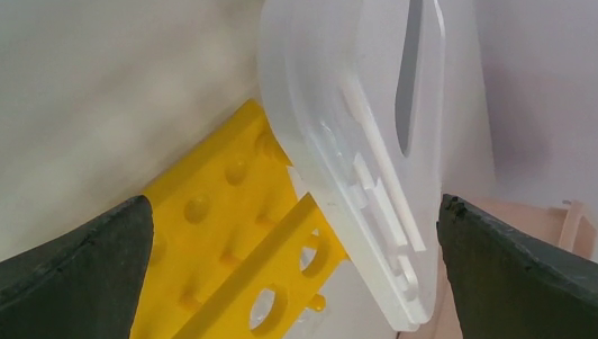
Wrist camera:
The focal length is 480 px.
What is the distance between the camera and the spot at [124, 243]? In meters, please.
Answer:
0.125 m
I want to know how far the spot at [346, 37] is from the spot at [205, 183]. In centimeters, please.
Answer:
11.2 cm
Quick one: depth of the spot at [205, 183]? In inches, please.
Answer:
10.0 in
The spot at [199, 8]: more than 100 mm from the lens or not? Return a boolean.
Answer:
true
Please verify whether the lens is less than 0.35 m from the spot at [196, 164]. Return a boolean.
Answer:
true
